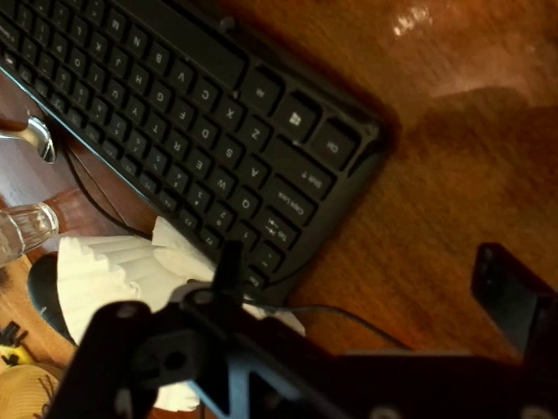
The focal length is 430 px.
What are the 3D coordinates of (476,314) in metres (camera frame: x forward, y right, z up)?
(0.218, 0.101, -0.054)

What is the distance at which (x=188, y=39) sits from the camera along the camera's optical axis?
0.747ft

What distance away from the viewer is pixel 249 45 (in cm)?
21.4

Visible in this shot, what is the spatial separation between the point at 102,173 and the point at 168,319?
261 millimetres

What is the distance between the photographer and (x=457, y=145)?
7.68 inches

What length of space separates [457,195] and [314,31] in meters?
0.105

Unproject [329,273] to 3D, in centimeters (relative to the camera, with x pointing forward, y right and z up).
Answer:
(26.0, 3.1, -3.9)

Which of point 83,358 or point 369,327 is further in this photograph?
point 369,327

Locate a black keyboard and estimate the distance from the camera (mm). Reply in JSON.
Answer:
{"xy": [163, 116], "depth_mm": 256}

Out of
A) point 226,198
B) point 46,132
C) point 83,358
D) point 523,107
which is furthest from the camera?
point 46,132

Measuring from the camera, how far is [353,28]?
0.200m

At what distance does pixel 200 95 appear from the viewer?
0.233 m

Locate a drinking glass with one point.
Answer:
(11, 232)

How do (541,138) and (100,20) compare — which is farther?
(100,20)

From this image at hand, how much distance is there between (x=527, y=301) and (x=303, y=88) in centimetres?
12.9

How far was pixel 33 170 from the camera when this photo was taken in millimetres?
395

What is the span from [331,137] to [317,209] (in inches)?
1.51

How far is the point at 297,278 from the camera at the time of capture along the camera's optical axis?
0.248 m

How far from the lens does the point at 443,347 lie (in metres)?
0.235
